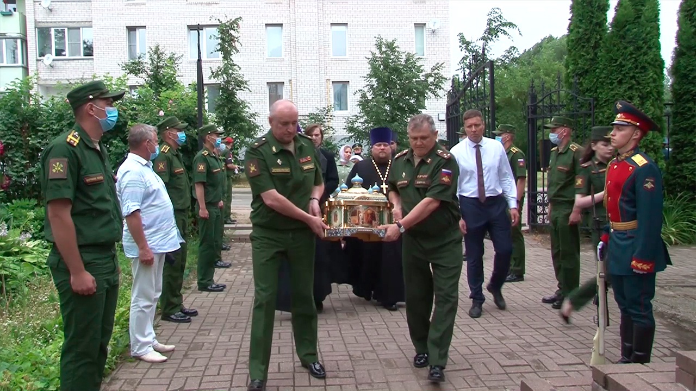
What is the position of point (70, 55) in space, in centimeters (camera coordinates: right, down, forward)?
(-1439, -726, 3281)

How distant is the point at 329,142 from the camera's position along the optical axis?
2145 centimetres

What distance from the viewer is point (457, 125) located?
12188 mm

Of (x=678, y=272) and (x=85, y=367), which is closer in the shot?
(x=85, y=367)

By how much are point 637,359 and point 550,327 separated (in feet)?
5.28

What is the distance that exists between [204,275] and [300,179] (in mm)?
4132

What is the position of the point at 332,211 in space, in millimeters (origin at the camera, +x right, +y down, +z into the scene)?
(-158, 164, 6465)

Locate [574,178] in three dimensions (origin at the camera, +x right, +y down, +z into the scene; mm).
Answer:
(2515, -184, 7031)

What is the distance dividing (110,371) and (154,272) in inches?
35.3

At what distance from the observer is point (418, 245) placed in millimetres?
5016

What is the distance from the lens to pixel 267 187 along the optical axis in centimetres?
464

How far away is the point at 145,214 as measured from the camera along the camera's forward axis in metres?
5.59

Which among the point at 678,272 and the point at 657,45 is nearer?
the point at 678,272

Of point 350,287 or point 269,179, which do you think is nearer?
point 269,179

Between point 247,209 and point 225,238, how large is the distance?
6948mm

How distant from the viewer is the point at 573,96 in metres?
12.5

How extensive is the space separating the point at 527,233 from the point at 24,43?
3036 cm

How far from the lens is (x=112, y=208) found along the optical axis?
13.0ft

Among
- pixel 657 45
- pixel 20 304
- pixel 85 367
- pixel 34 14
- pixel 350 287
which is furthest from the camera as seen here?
pixel 34 14

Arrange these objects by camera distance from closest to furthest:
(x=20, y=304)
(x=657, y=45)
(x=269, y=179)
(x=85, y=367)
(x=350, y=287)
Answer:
1. (x=85, y=367)
2. (x=269, y=179)
3. (x=20, y=304)
4. (x=350, y=287)
5. (x=657, y=45)

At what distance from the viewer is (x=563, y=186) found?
705 centimetres

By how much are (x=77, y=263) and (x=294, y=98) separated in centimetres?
2883

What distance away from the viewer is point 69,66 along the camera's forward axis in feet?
108
